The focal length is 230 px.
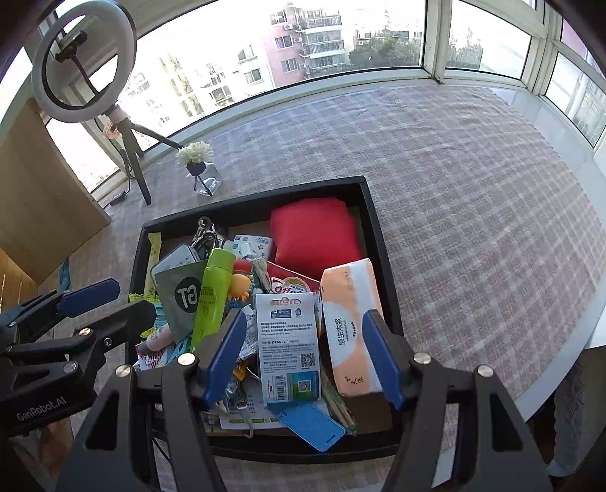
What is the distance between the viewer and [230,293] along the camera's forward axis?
0.220 m

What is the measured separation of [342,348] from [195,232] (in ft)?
0.921

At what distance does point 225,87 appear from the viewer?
16.54 inches

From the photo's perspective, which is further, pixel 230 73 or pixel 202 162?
pixel 230 73

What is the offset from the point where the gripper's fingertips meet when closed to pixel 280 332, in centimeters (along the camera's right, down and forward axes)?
(-2.2, 3.4, 6.8)

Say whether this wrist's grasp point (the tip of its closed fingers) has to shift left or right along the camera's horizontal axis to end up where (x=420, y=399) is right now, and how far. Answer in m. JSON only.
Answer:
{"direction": "right", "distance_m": 0.034}

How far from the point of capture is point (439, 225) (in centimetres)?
28.7

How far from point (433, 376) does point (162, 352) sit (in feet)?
0.827

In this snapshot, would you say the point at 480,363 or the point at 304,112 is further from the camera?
the point at 304,112

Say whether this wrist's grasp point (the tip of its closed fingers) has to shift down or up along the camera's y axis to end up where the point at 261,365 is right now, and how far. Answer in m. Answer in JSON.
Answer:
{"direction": "down", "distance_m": 0.062}

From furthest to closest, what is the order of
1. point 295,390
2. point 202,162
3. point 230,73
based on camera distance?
point 230,73
point 202,162
point 295,390

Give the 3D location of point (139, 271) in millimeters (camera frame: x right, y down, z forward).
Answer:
(-247, 29, 288)

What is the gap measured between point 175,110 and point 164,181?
184 millimetres

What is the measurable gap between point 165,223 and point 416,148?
437 mm

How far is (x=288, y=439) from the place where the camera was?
7.71 inches

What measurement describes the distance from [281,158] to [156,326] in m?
0.327

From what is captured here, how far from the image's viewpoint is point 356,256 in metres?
0.245

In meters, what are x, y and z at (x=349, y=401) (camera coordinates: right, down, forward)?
(0.050, 0.163, 0.216)

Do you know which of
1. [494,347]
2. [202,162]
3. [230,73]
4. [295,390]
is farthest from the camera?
[230,73]

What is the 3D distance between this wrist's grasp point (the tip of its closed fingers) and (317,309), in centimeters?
8.0

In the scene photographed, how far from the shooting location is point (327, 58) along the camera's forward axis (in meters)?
0.417

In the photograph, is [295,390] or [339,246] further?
[339,246]

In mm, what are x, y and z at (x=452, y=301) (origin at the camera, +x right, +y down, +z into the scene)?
(185, 60, 244)

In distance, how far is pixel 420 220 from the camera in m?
0.296

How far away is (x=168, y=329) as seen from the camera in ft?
0.673

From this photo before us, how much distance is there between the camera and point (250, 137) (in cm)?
43.0

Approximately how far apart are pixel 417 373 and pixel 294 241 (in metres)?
0.204
